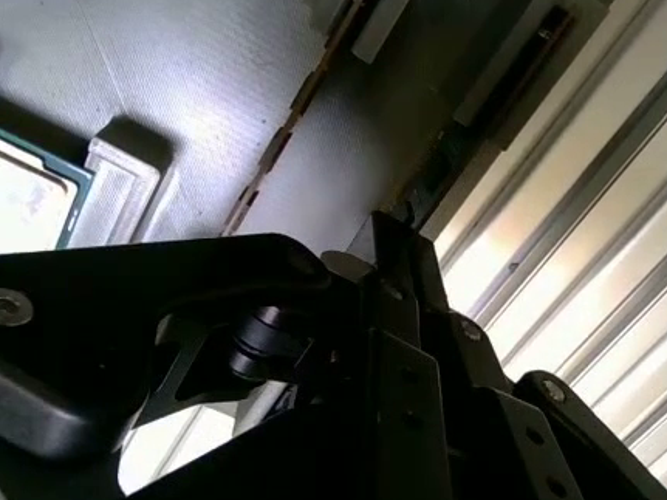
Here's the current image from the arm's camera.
The point at 455,458 is at a depth of nine centimetres.
The point at 358,85 appears at a camera distance of fifteen centimetres.
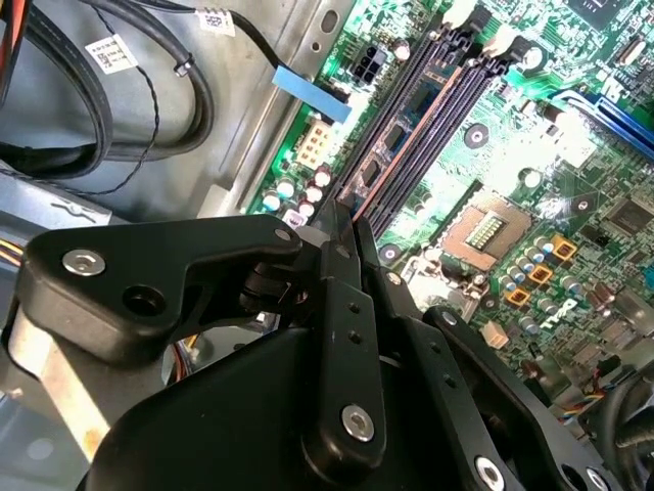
The point at 165,276 is at a depth of eight centimetres.
The point at 438,42 appears at a camera distance of seventeen centimetres.
